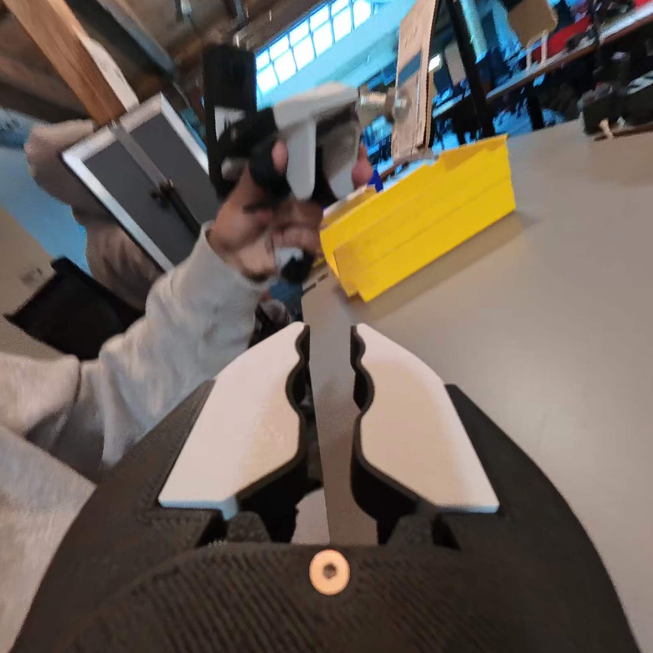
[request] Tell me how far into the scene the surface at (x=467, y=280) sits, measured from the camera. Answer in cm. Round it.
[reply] 41
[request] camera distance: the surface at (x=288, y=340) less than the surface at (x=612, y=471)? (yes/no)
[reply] yes
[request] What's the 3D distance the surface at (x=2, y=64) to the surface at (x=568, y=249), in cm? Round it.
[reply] 506
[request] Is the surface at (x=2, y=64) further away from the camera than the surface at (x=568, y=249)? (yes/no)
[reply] yes
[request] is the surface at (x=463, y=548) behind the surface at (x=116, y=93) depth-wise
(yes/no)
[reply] no
